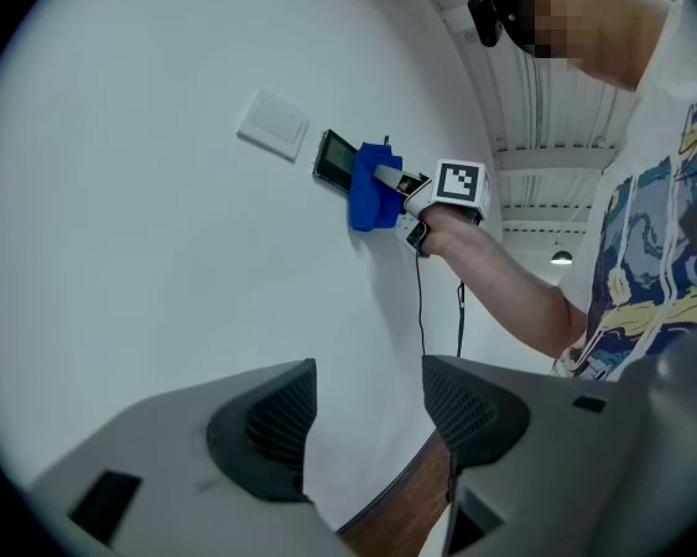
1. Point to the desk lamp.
I can't spot any desk lamp.
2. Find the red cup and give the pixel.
I don't see any red cup in this image.
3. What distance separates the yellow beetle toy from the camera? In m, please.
I can't spot any yellow beetle toy.
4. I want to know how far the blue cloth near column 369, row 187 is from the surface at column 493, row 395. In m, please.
About 0.322 m
